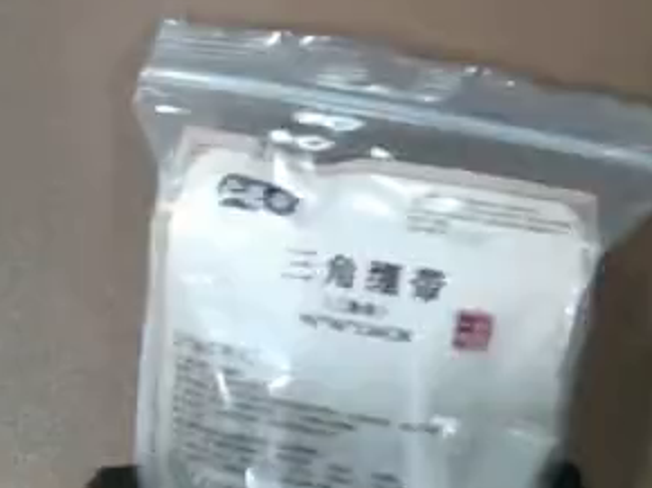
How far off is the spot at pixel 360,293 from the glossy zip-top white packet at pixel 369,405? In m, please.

0.018 m.

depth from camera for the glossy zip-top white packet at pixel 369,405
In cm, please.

13.6 cm.

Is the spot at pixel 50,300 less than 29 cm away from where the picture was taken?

Yep.

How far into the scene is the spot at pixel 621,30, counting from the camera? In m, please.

0.148 m.

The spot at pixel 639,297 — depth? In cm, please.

15.3 cm.

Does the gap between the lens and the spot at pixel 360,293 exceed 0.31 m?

Nope.

